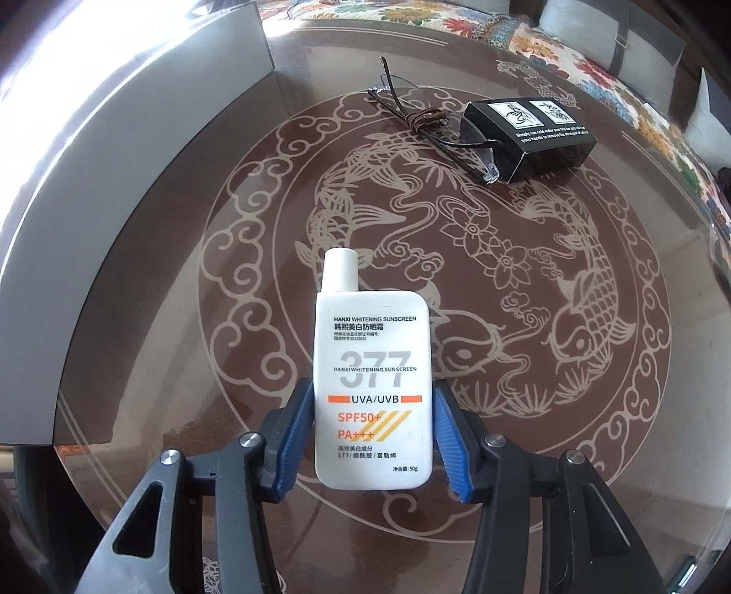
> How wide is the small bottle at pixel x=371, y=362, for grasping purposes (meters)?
0.05
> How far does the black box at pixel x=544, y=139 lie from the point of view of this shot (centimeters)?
13
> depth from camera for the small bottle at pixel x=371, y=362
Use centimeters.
11
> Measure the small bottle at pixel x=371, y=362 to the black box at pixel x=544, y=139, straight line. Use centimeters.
18
